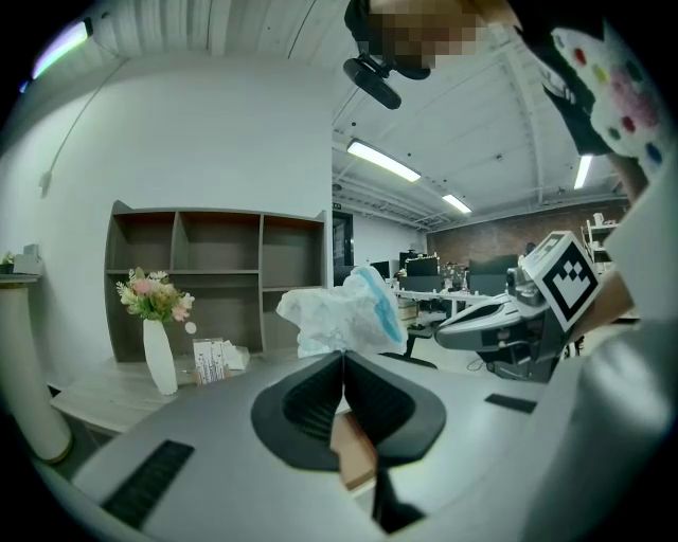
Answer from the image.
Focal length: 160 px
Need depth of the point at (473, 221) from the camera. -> Approximately 3548 mm
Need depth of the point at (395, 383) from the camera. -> Approximately 64 mm
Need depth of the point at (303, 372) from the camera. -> Approximately 76 mm
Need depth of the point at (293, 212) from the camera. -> Approximately 711 mm
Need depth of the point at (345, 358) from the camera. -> Approximately 100 mm
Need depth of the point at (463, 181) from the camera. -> Approximately 2403 mm
